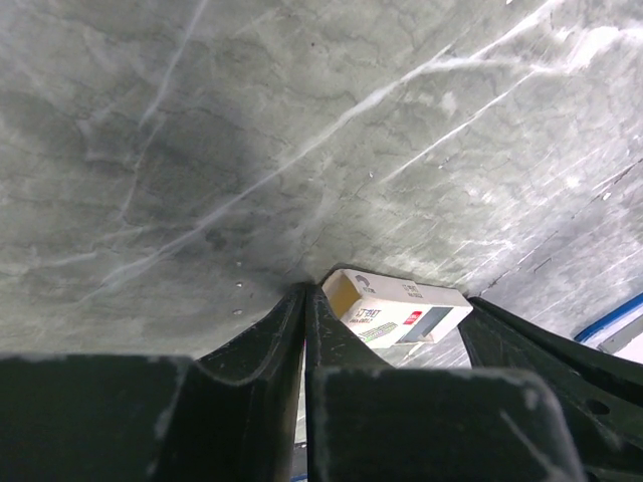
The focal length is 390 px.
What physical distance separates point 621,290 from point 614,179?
0.27 metres

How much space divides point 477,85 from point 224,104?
0.08 meters

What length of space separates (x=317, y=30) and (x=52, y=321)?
0.10 metres

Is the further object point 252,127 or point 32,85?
point 252,127

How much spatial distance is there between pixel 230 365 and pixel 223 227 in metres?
0.05

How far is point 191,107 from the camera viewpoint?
84mm

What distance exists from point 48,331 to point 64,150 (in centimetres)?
6.0

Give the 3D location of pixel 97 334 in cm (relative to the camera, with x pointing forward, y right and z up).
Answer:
(12.0, -6.8, -2.8)

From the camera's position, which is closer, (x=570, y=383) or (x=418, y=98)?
(x=418, y=98)

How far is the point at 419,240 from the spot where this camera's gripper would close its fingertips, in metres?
0.05

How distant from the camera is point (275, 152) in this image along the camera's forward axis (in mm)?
102

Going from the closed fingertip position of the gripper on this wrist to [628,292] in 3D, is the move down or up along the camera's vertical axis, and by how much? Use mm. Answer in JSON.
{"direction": "down", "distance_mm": 36}

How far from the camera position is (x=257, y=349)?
3.26 inches

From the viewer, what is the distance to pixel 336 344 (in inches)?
3.42

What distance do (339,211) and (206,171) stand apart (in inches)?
1.86

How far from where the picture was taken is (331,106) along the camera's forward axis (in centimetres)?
9.9

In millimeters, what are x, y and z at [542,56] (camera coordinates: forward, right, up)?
(119, 68, 57)

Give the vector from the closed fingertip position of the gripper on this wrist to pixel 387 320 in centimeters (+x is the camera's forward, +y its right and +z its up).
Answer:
(1.2, 3.3, -1.4)

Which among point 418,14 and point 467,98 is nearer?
point 418,14

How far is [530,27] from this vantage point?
4.30 inches

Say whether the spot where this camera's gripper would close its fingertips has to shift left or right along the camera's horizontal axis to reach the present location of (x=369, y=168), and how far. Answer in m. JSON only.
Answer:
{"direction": "right", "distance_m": 0.021}

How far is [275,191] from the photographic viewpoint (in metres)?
0.11

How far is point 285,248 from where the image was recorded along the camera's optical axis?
0.13 m

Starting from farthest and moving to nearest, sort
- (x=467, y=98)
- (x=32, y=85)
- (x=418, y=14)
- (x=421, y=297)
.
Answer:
(x=421, y=297)
(x=467, y=98)
(x=418, y=14)
(x=32, y=85)

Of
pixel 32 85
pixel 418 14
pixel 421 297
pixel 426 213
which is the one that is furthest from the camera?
pixel 421 297

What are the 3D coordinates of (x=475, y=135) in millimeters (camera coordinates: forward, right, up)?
(131, 52, 36)

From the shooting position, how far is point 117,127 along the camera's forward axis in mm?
81
